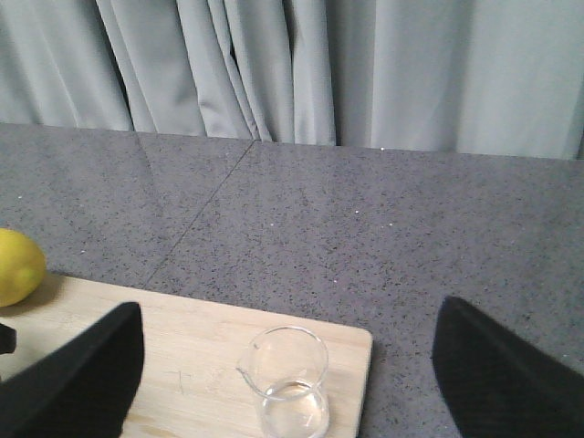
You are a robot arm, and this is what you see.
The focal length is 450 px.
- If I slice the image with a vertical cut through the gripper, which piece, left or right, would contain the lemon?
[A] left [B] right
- A
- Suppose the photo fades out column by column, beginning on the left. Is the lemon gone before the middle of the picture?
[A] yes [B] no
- A
